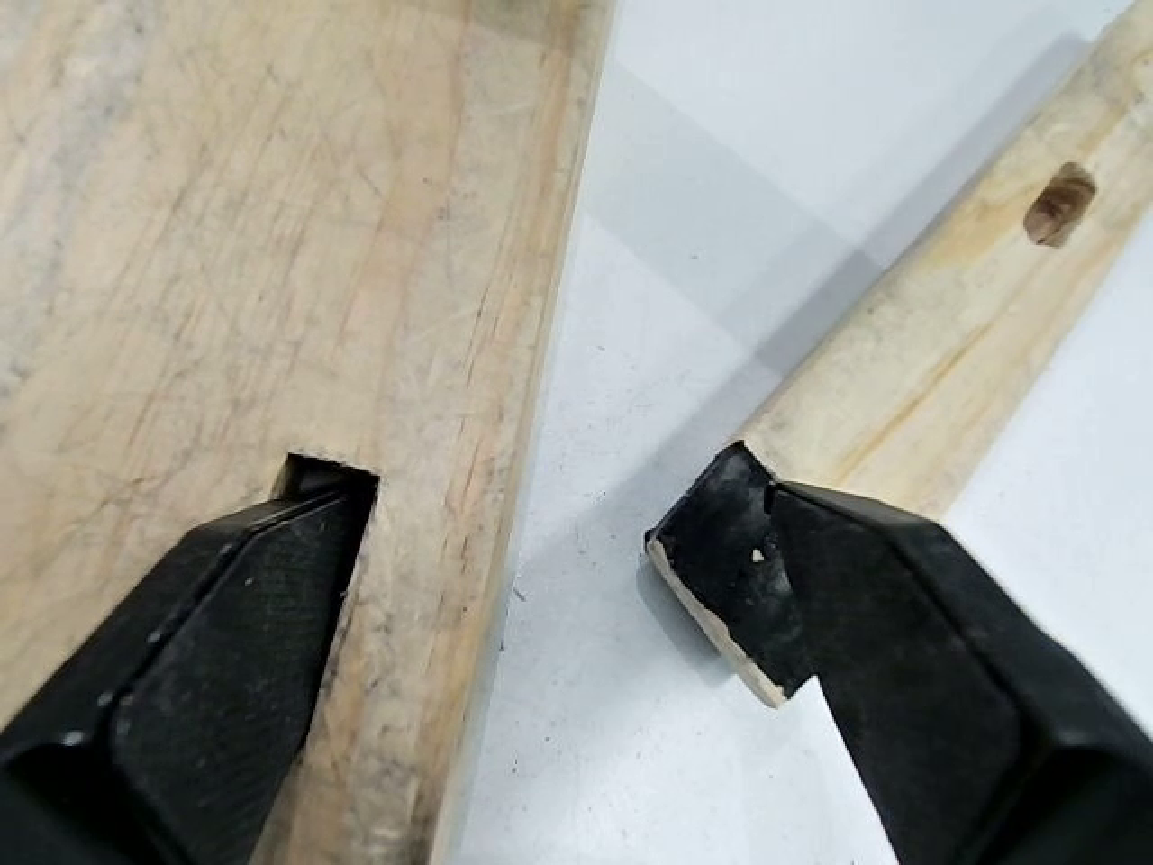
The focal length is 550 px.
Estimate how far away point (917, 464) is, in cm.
11.3
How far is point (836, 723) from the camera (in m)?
0.080
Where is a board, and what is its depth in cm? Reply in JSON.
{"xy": [898, 404], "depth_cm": 11.7}
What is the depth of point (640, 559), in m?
0.119
